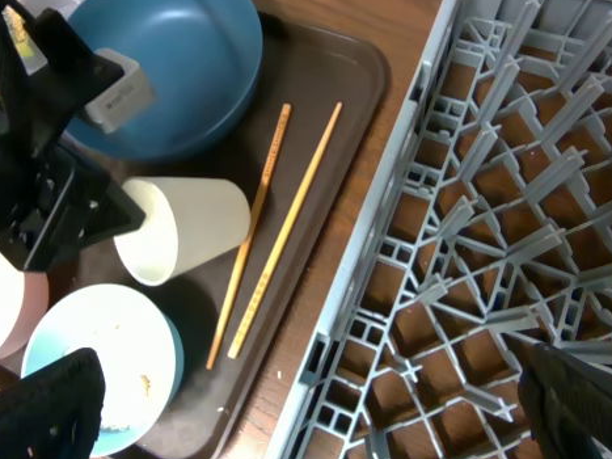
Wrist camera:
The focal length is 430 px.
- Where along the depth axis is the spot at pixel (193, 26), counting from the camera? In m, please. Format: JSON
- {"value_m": 0.426}
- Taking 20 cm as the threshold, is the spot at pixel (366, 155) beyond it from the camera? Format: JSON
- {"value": true}
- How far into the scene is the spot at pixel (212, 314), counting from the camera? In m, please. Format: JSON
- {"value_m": 0.353}
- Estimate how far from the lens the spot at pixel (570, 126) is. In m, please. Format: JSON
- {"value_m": 0.319}
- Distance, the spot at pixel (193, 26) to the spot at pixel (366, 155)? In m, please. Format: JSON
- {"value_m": 0.224}
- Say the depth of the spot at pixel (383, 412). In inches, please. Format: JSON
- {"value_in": 12.5}
